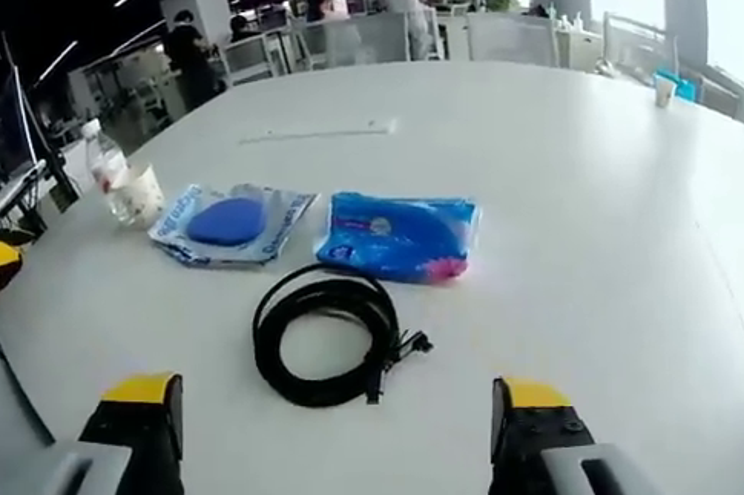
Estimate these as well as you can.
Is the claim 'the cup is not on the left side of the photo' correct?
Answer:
no
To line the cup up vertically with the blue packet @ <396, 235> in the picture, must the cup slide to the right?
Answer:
yes
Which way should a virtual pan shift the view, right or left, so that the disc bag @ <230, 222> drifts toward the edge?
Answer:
right
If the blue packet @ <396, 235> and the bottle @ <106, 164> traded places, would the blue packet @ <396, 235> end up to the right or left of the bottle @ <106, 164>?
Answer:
left
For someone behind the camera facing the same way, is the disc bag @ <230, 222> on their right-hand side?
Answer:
no
